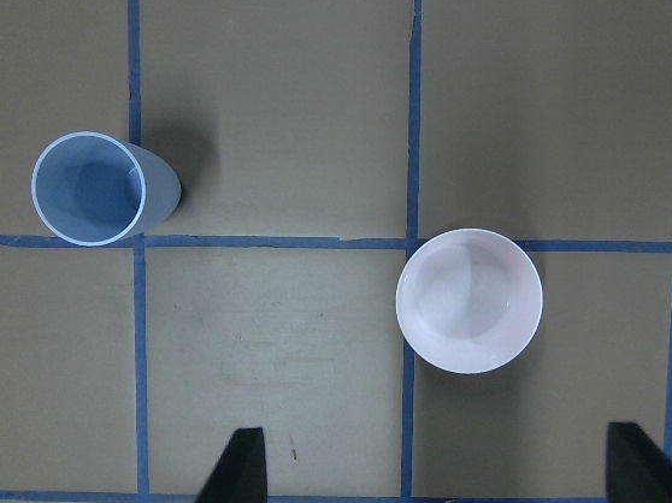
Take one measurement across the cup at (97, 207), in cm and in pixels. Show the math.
Real span ~ 8.7 cm
Opposite edges: (84, 246), (121, 142)
Span in pixels = sqrt((121 - 84)**2 + (246 - 142)**2) = 110 px
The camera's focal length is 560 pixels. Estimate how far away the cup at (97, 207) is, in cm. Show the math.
Distance from the camera = focal length * real span / span in pixels = 560 * 8.7 / 110 = 44.3 cm
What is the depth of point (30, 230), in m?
0.49
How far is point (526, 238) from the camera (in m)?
0.49
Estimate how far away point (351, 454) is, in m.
0.51
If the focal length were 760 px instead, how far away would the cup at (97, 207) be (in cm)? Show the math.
Distance from the camera = focal length * real span / span in pixels = 760 * 8.7 / 110 = 60.1 cm
